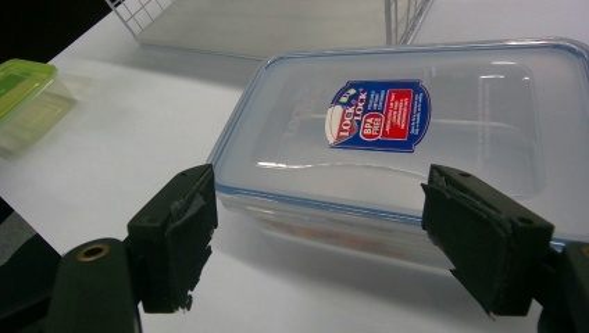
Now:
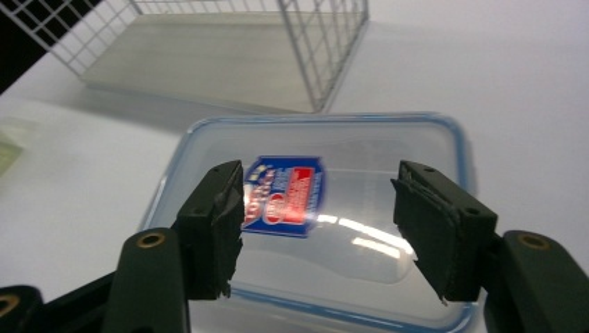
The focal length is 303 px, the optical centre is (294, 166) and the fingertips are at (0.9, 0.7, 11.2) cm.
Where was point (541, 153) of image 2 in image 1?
out of view
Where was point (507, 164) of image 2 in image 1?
out of view
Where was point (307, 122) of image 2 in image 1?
[398, 53]
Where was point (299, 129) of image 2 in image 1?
[393, 56]
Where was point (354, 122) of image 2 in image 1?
[455, 50]
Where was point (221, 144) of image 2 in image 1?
[302, 74]
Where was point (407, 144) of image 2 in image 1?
[522, 69]
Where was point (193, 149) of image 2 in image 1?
[268, 82]
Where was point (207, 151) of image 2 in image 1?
[286, 82]
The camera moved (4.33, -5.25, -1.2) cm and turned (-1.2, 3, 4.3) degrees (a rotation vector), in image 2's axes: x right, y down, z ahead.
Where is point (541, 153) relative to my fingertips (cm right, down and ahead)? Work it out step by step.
Same point in image 1: out of view, so can't triangulate
Depth ≈ 22.2 cm
Right of the camera ≈ 18.3 cm
Down from the camera ≈ -1.0 cm
From the fingertips = (right, down, depth) - fingertips = (18.3, -1.0, 22.2) - (0.9, 0.7, 11.2) = (17.4, -1.7, 11.0) cm
Would closing now pinch that exact spot? no
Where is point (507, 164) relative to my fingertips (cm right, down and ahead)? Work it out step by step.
Same point in image 1: out of view, so can't triangulate
Depth ≈ 22.4 cm
Right of the camera ≈ 16.0 cm
Down from the camera ≈ -0.1 cm
From the fingertips = (right, down, depth) - fingertips = (16.0, -0.1, 22.4) - (0.9, 0.7, 11.2) = (15.1, -0.8, 11.2) cm
Would closing now pinch that exact spot? no
